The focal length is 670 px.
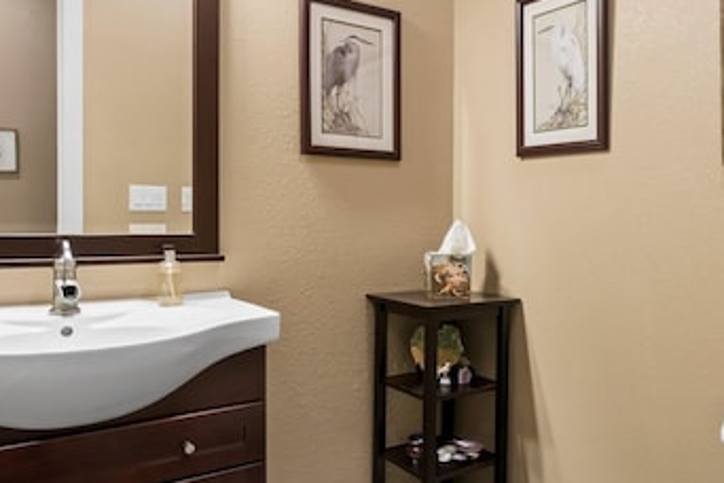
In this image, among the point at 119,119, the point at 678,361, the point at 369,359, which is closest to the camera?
the point at 678,361

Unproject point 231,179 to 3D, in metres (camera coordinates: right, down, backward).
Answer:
(-0.35, -0.17, -1.93)

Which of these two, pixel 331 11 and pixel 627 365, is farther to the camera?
pixel 331 11

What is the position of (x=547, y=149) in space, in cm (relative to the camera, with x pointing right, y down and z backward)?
(54, -27, -187)

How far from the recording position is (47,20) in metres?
1.73

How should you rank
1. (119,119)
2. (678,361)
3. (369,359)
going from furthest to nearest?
1. (369,359)
2. (119,119)
3. (678,361)

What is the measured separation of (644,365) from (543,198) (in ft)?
1.85

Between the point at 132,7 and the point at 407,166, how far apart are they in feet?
2.93

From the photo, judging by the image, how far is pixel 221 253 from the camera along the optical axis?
1.91m

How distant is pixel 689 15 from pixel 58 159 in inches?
60.9

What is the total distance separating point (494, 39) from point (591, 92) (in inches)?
19.0

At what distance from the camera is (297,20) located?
78.6 inches

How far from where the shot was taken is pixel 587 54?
1.72 m

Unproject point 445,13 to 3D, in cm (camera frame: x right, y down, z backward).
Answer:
(29, -77, -223)

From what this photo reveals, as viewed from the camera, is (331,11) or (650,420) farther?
(331,11)

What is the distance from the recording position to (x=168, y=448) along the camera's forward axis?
1.48 meters

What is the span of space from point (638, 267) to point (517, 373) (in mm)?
579

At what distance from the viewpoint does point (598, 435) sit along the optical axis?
5.70ft

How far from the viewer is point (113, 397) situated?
136 centimetres

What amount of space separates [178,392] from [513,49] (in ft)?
4.37

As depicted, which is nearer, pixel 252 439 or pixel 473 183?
pixel 252 439

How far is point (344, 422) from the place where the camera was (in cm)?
213

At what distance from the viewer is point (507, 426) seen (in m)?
2.03
